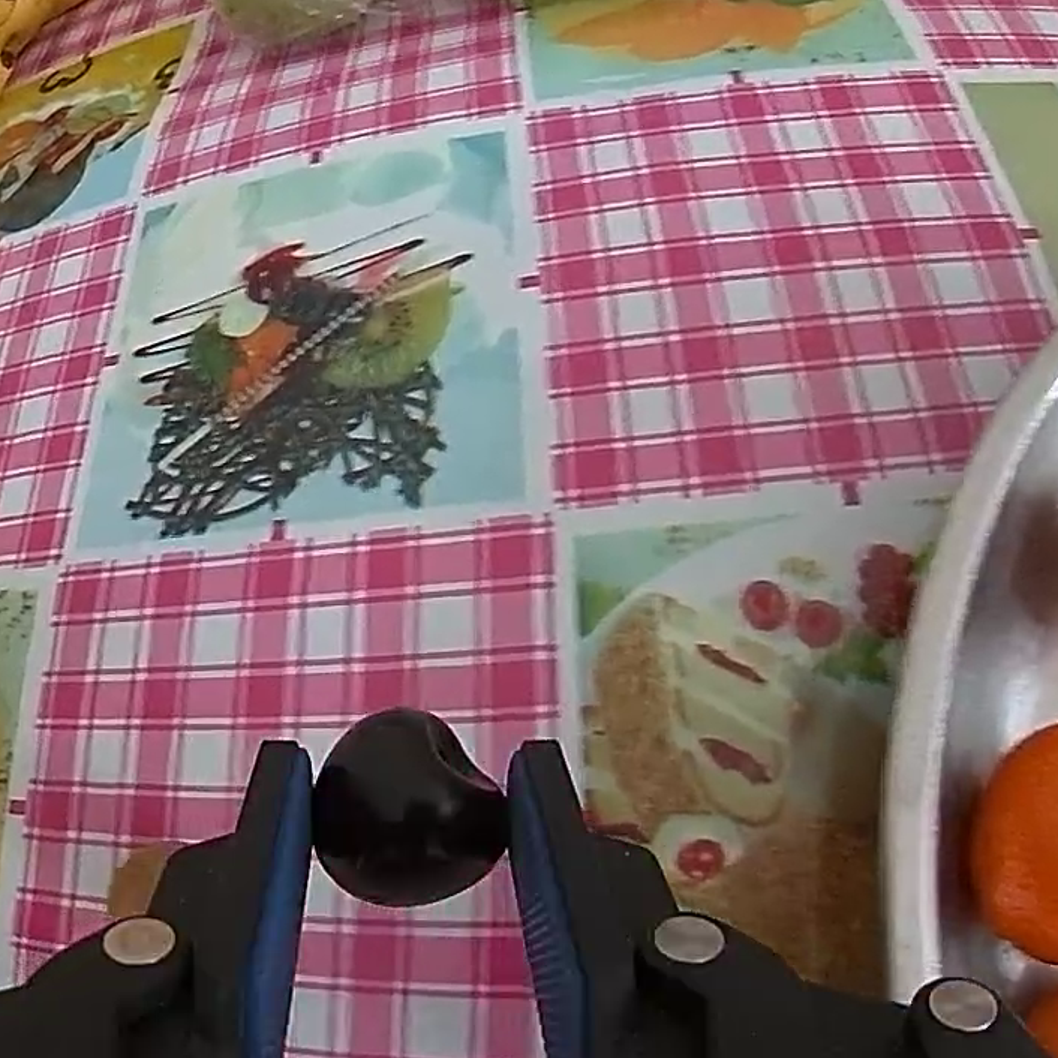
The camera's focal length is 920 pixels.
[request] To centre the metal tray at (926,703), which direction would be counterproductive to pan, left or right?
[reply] Left
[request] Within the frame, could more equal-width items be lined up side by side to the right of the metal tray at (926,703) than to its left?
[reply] No
